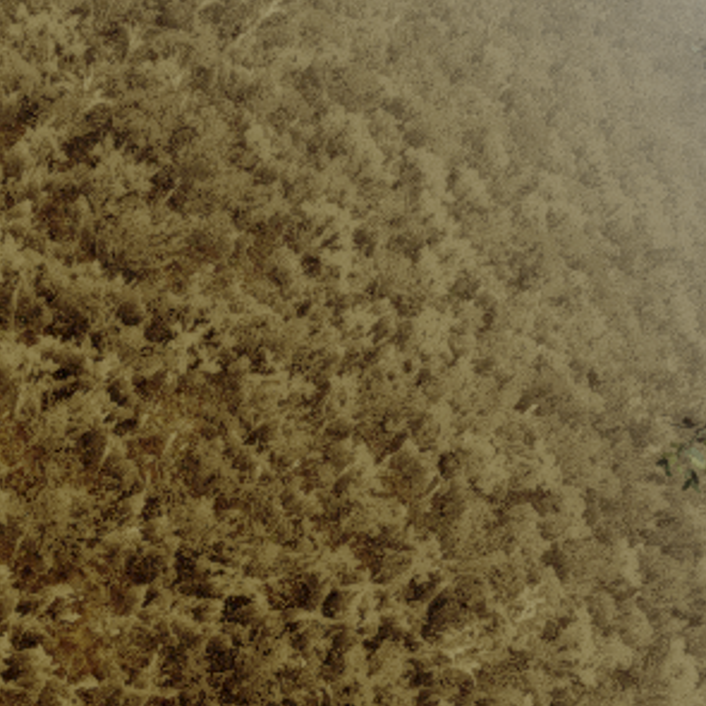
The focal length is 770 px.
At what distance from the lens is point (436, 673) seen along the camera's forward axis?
6.06 meters

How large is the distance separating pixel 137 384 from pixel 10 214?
5.05ft

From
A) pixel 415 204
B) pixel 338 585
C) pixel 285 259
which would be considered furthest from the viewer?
pixel 415 204

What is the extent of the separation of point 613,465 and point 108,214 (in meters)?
6.28

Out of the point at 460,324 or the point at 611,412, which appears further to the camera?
the point at 611,412

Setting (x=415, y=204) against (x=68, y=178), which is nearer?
(x=68, y=178)

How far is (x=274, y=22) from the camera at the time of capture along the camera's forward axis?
8630mm

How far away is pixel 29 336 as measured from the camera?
18.5ft

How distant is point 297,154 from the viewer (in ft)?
27.0

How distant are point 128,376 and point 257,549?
5.11 ft

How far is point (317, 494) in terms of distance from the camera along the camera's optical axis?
6.25m

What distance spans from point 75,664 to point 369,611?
2.14 m

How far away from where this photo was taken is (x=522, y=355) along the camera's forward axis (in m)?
9.23

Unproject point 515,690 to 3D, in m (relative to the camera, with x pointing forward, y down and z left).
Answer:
(6.20, 2.84, -1.37)

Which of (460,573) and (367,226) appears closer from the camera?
(460,573)

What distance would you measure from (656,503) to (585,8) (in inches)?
447

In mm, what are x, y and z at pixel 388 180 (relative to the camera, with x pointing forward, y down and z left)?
(8327, -1810, -400)

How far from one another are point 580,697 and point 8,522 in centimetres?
517

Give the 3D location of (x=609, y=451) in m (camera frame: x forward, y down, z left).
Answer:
(8.59, 1.14, -2.93)

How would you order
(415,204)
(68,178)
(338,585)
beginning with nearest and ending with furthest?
(338,585)
(68,178)
(415,204)

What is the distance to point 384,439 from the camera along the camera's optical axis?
23.4ft

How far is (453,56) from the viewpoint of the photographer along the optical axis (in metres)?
11.2

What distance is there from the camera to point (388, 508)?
6072 mm
